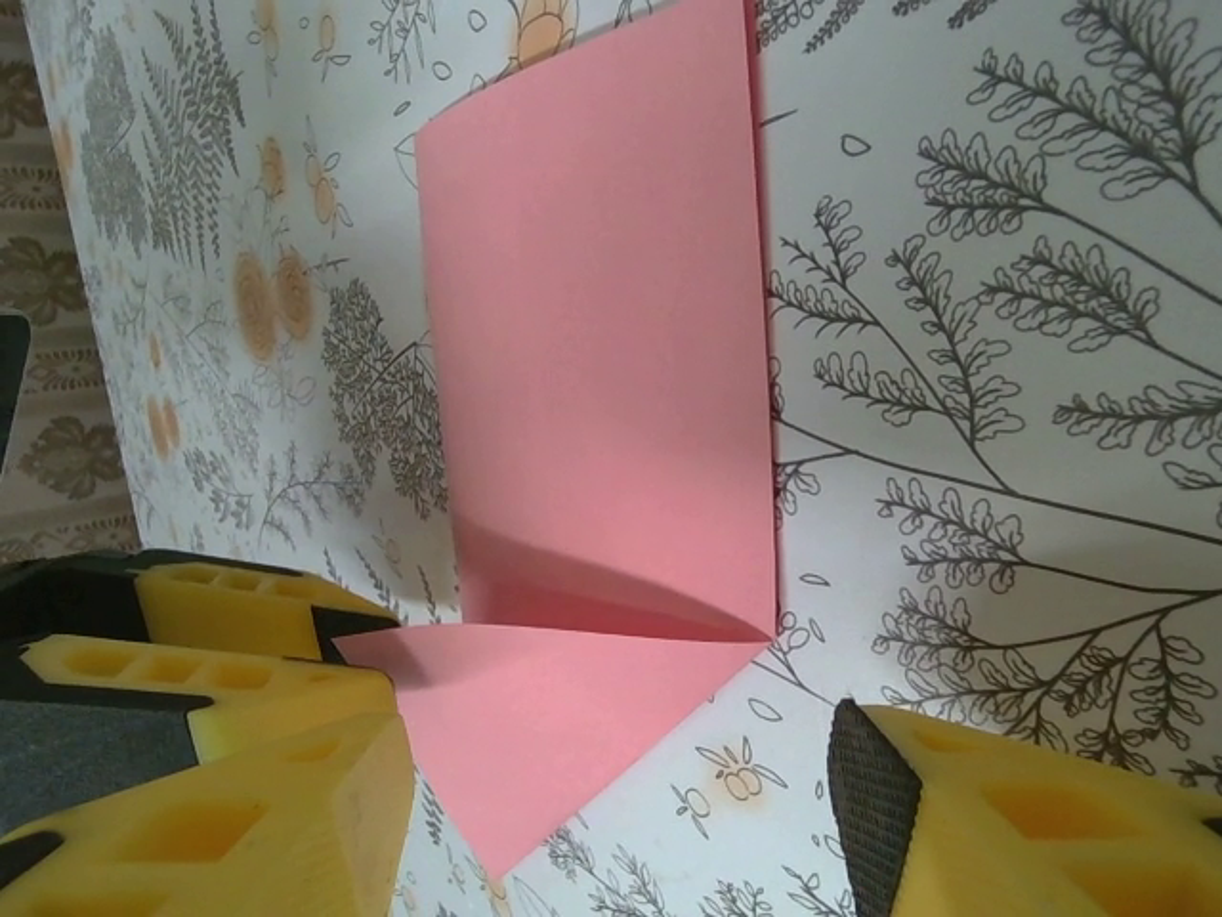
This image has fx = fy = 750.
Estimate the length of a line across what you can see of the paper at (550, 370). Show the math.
Real span ≈ 15.5 cm
Edges: (540, 65), (566, 819)
Span in pixels = √((566 − 540)² + (819 − 65)²) = 754 px
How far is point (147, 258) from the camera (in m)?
0.372
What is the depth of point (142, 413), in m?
0.459
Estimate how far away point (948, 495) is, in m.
0.094
